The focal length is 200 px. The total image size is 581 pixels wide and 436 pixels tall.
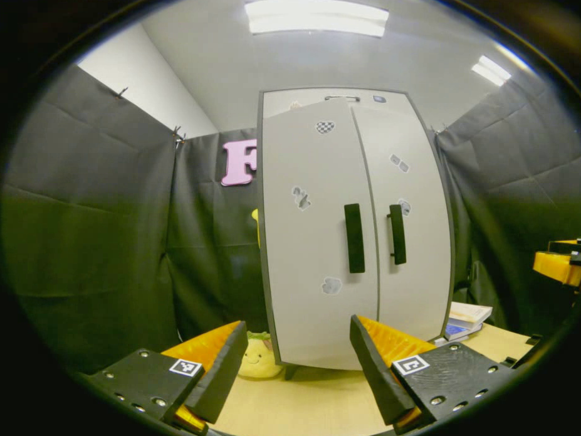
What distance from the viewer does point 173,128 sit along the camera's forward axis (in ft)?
4.086

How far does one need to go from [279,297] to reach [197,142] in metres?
1.309

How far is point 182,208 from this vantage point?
3.624ft

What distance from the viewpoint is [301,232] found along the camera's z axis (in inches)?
18.65

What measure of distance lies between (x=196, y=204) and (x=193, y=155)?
1.382 feet

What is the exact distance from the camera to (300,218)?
1.571ft

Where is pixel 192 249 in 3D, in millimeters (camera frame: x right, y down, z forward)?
(-567, 206, 1050)

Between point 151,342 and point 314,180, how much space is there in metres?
1.160

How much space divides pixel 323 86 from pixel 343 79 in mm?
1933

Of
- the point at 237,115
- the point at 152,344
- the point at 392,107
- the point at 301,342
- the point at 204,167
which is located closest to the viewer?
the point at 301,342

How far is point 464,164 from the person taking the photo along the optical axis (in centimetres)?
91.3

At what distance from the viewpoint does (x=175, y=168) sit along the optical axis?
1177 mm

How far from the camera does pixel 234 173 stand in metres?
1.176

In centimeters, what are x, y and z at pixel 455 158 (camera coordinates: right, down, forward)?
(109.1, -46.2, 94.6)

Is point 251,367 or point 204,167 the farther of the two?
point 204,167

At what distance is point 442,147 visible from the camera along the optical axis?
997 millimetres

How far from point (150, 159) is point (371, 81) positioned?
8.232 feet

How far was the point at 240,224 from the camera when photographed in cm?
110.2

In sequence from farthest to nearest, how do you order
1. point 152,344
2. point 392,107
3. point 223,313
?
1. point 223,313
2. point 152,344
3. point 392,107

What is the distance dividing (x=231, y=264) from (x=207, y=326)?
0.481 m

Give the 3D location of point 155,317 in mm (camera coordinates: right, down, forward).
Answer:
(-724, 592, 762)

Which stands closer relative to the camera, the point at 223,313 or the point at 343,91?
the point at 343,91

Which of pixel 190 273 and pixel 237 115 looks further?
pixel 237 115
